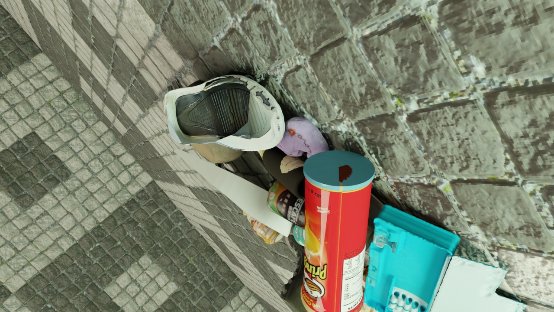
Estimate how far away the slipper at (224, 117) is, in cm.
59.4
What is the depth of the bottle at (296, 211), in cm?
59.4
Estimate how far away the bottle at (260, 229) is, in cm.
94.4
